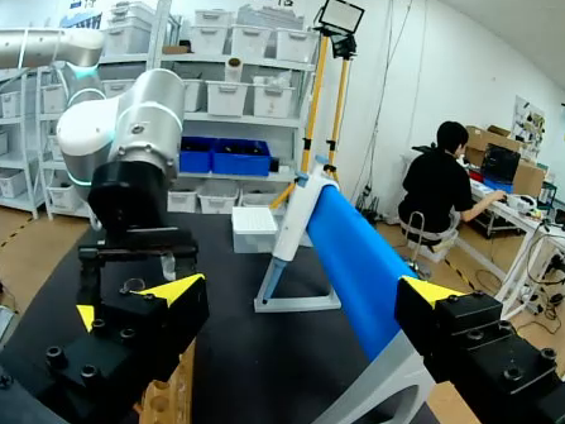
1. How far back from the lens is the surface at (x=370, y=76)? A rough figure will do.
Estimated at 2.2 m.
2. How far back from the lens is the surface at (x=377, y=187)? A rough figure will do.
Estimated at 2.7 m.
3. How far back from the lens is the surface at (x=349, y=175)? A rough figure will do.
Estimated at 2.6 m.
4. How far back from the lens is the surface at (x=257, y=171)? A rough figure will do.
Estimated at 1.9 m.
